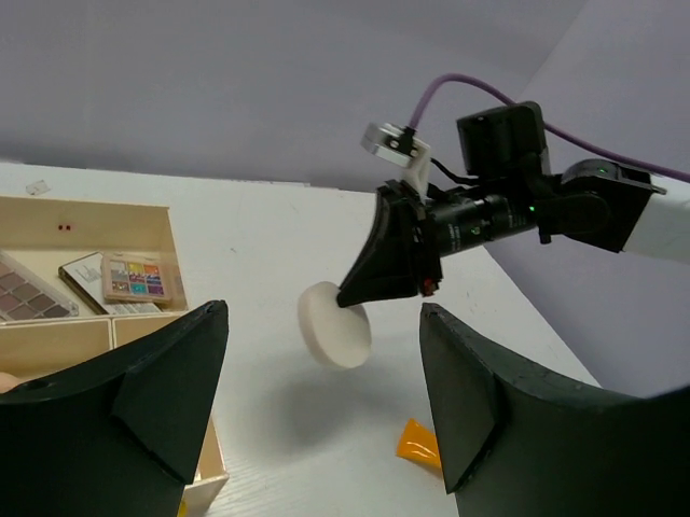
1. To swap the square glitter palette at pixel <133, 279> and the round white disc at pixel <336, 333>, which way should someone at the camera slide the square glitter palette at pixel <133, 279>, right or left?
right
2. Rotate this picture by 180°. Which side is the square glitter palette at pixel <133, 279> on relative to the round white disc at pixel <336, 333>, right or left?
right
